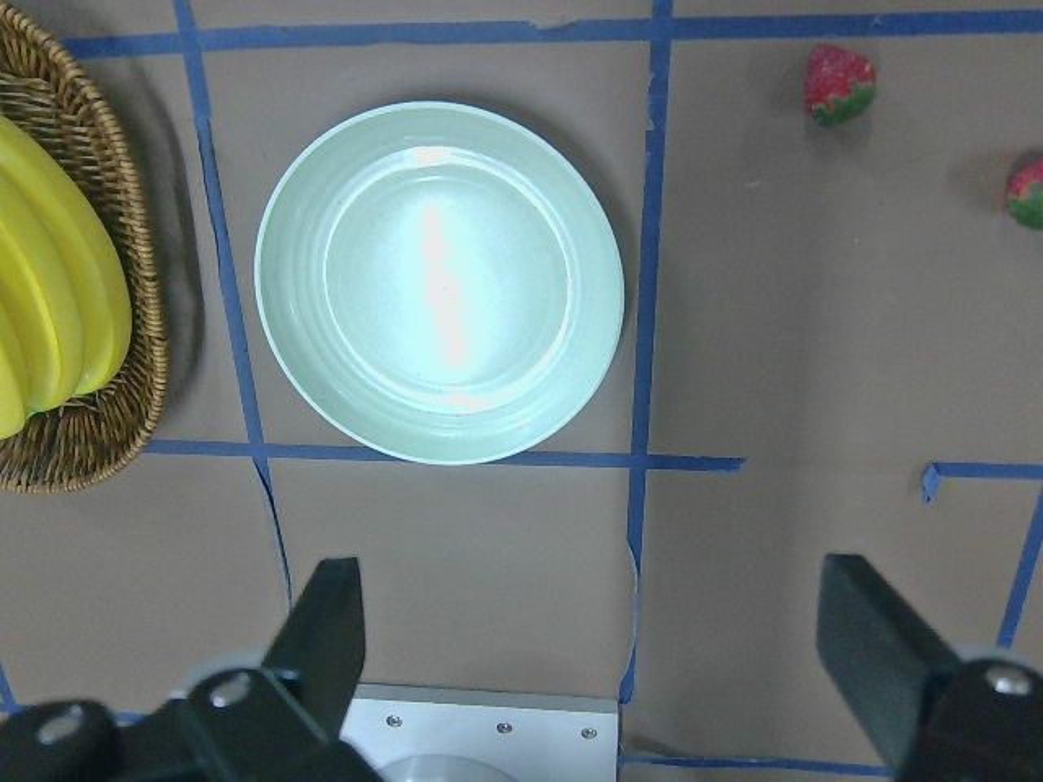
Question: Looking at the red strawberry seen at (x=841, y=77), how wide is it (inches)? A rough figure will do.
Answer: ~1 inch

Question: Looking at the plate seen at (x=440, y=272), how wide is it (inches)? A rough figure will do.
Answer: ~8 inches

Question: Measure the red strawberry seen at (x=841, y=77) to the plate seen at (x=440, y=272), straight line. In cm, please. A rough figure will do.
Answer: ~22 centimeters

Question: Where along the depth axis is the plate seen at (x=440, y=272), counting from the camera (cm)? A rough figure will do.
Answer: ~41 centimeters

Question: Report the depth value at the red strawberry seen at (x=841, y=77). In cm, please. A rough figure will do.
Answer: ~34 centimeters

